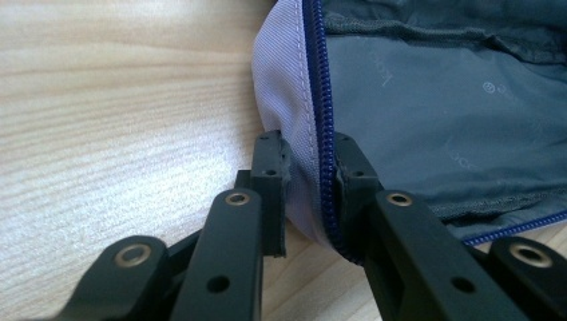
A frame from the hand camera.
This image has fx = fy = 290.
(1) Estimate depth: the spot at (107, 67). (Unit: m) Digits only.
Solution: 0.114
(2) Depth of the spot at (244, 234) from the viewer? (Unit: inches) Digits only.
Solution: 2.4
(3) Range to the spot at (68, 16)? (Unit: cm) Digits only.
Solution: 11.6
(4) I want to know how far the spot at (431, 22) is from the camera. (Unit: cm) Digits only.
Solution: 15.6
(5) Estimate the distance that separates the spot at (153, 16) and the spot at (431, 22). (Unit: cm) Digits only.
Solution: 14.2
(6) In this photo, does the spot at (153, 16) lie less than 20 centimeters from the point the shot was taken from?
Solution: yes
